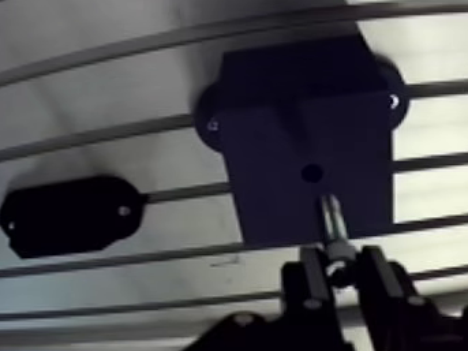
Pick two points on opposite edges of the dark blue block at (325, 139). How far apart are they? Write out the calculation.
Actual span ≈ 7.6 cm
Edges: (219, 153), (394, 131)
Apparent span = sqrt((394 - 219)^2 + (153 - 131)^2) = 176 px
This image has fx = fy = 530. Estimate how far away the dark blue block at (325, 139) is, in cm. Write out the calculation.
Distance from the camera = focal length * actual span / apparent span = 530 * 7.6 / 176 = 22.9 cm
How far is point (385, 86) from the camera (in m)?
0.208
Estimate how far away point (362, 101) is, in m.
0.209
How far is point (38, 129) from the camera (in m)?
0.295
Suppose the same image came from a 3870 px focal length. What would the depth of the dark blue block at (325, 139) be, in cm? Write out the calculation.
Distance from the camera = focal length * actual span / apparent span = 3870 * 7.6 / 176 = 167.1 cm
